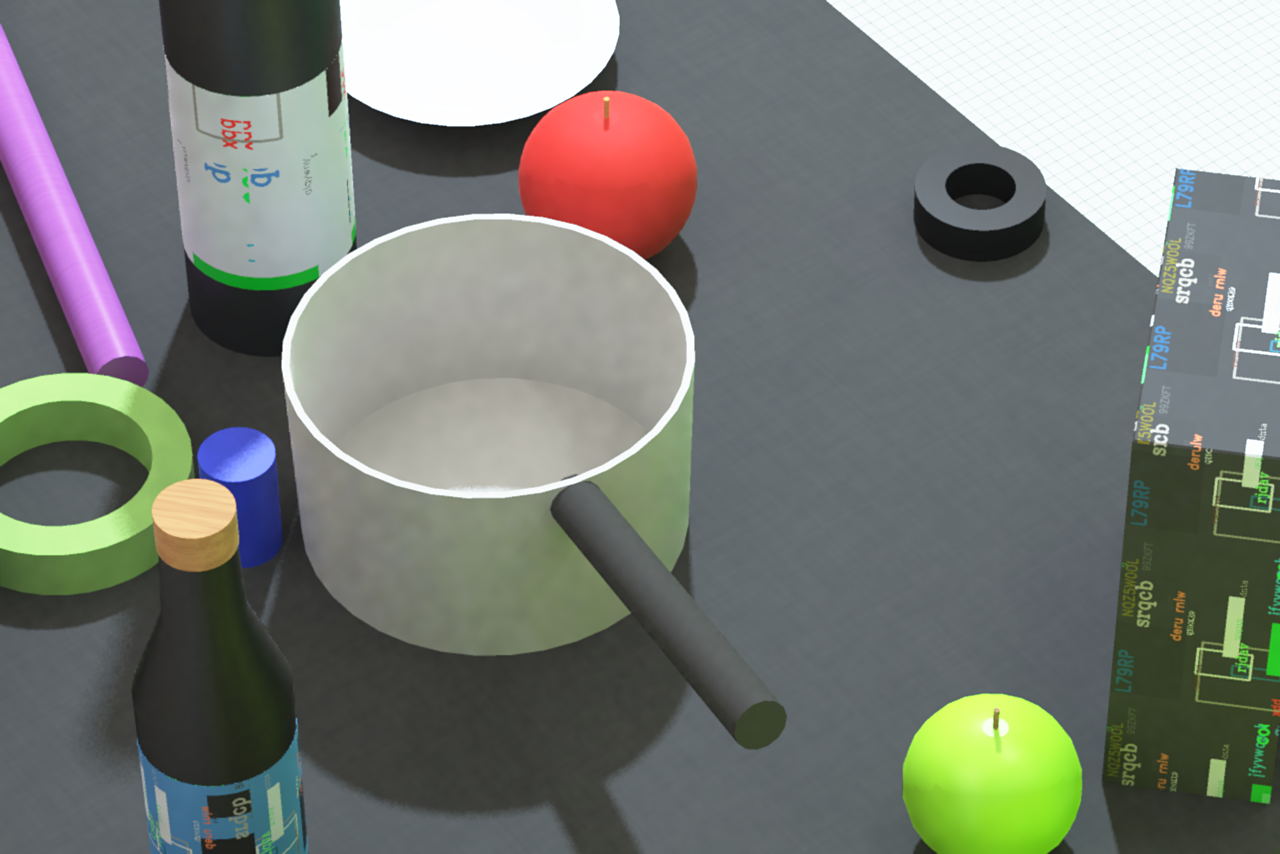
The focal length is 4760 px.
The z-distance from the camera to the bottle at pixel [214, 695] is 174 cm.
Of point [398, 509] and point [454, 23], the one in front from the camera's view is point [398, 509].
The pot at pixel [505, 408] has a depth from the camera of 207 cm.
